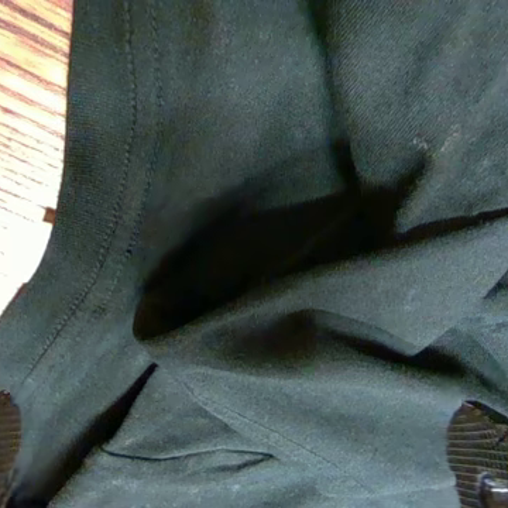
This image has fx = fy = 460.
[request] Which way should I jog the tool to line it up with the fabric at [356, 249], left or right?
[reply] Right.
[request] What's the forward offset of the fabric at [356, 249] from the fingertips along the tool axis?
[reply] Roughly 6.5 centimetres.
